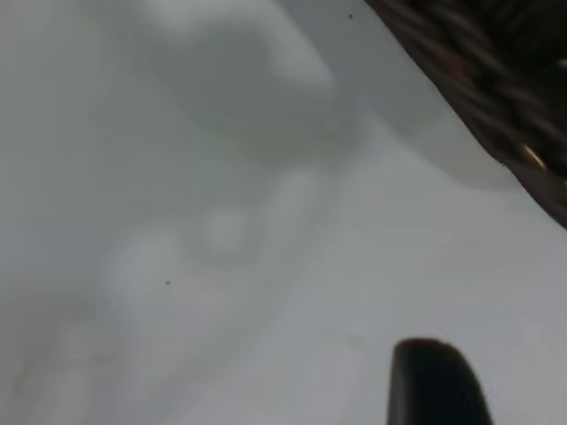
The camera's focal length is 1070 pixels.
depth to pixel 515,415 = 15.6in
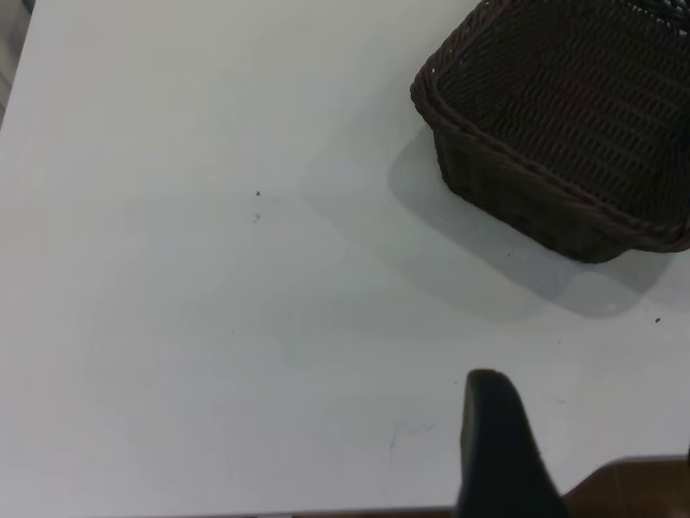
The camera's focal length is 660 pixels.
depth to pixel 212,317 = 18.2in
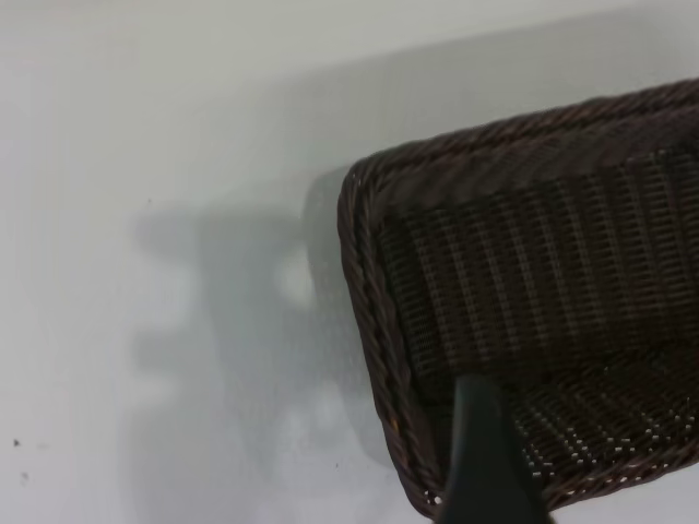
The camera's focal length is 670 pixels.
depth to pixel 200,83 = 16.9in
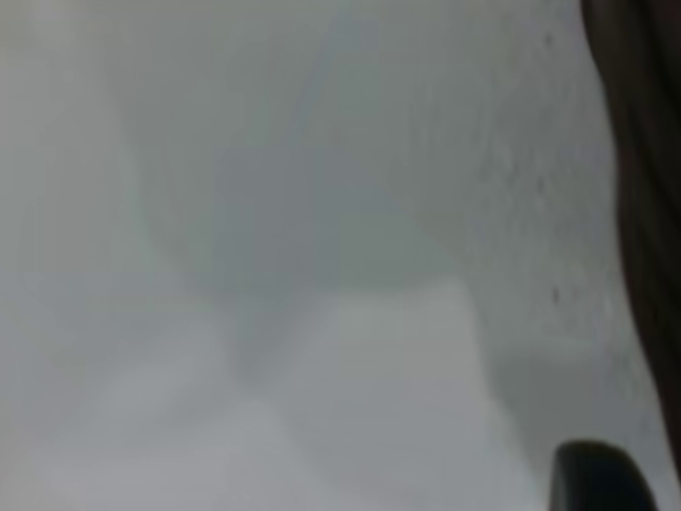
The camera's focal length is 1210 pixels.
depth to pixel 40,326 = 8.4in
